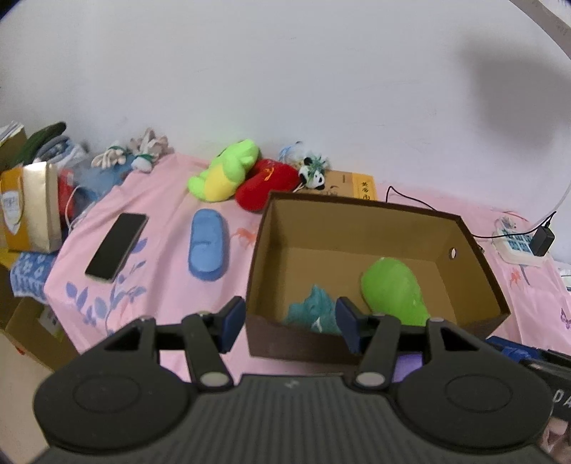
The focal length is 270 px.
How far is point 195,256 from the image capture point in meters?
0.399

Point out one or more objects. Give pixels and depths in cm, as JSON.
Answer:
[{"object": "box", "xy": [475, 250], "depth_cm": 34.2}]

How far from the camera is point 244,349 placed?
12.48 inches

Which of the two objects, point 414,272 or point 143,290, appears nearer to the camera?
point 143,290

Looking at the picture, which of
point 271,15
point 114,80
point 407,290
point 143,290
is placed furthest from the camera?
point 114,80

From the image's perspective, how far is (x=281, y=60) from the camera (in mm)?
489

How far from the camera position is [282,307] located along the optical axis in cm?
37.2

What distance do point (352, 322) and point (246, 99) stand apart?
594 mm

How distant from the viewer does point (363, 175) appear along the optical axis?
0.652 meters

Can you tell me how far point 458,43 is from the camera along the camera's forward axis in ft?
1.252

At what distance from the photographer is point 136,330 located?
0.287 ft

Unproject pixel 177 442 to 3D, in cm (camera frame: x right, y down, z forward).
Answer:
(-2.3, 4.0, 3.7)

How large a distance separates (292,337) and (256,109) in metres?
0.526

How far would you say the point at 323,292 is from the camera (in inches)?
13.58

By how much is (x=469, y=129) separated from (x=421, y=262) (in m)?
0.374

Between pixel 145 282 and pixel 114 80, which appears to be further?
pixel 114 80

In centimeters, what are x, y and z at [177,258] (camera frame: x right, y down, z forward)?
(-20.1, 3.5, 42.5)

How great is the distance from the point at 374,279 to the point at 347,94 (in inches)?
16.35
